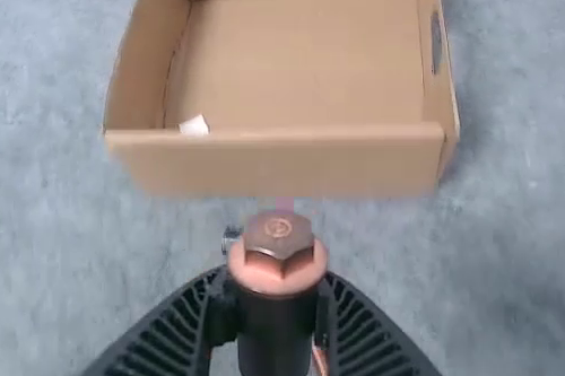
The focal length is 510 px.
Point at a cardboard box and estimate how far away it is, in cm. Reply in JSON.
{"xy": [295, 35], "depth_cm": 39.3}
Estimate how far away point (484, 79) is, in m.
0.355
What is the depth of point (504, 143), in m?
0.329
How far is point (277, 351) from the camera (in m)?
0.122
